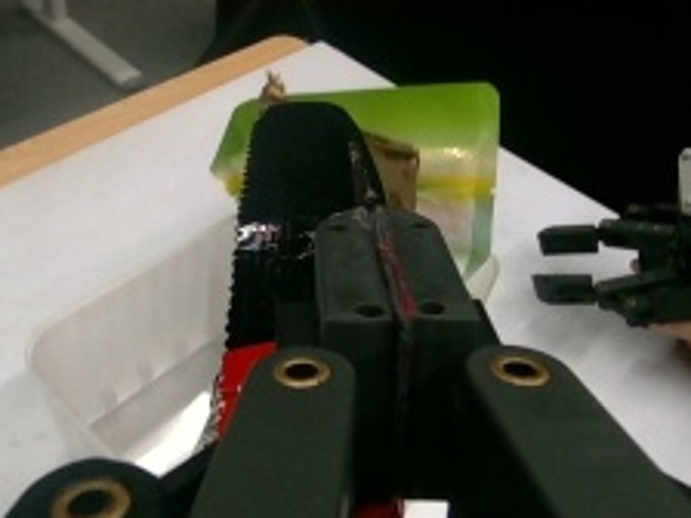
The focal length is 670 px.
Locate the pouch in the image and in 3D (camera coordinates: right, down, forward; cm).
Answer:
[455,124], at (5.3, -6.6, 33.0)

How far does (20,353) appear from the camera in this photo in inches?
15.27

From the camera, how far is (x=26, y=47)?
168.6 centimetres

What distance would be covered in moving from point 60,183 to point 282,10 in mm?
1154

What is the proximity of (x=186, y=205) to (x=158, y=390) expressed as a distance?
158 mm

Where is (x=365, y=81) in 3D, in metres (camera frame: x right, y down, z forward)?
(0.019, -0.177, 0.660)

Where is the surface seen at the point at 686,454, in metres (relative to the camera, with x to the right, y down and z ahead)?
(0.215, 0.124, 0.443)

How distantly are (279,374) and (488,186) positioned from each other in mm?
289

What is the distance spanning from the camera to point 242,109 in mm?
342

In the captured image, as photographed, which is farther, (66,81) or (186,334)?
(66,81)

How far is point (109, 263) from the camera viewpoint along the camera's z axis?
447mm

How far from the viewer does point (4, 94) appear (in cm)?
154.4

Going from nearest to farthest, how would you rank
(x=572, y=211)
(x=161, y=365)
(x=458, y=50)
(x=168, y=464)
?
1. (x=168, y=464)
2. (x=161, y=365)
3. (x=572, y=211)
4. (x=458, y=50)

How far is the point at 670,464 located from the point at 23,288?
1.390 feet

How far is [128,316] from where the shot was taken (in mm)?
346

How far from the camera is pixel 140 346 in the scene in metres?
0.372

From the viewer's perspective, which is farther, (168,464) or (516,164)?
(516,164)

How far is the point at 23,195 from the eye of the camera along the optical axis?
0.469m
